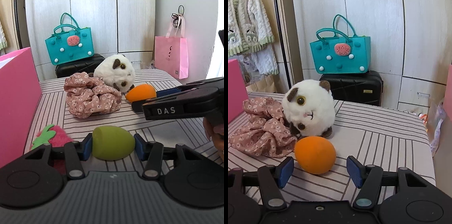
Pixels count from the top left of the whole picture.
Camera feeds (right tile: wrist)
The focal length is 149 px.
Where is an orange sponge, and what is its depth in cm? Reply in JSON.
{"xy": [315, 154], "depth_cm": 14.2}
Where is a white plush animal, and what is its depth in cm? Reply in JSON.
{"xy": [309, 109], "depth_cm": 16.8}
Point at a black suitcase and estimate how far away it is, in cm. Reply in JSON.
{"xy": [356, 88], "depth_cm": 75.1}
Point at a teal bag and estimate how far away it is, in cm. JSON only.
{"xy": [341, 54], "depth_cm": 69.7}
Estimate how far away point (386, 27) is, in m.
0.664
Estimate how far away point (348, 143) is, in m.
0.194
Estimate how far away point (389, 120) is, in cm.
22.5
